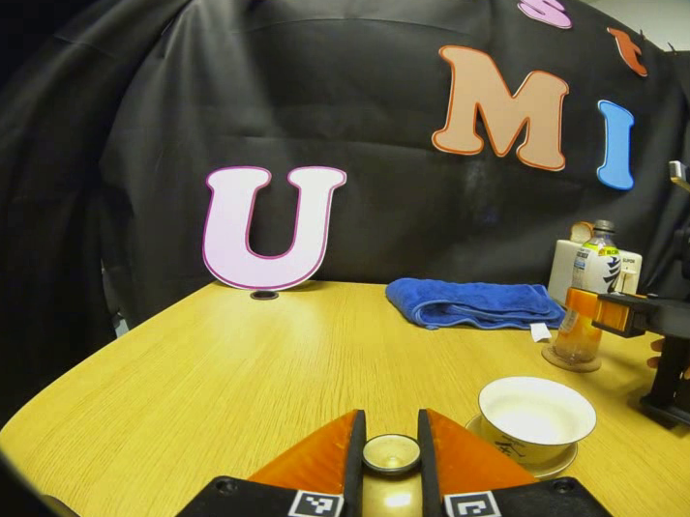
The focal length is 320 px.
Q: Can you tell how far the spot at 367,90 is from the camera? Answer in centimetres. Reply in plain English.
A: From the viewpoint of this photo, the spot at 367,90 is 56.6 centimetres away.
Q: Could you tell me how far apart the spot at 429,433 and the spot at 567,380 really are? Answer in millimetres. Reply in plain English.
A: Between the spot at 429,433 and the spot at 567,380, the distance is 272 millimetres.
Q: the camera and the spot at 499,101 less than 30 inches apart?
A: Yes
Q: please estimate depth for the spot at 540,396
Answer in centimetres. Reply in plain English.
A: From where the picture was taken, the spot at 540,396 is about 16.2 centimetres away.
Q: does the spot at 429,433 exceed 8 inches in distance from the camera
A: No
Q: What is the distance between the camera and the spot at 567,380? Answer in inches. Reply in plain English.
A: The spot at 567,380 is at a depth of 10.3 inches.
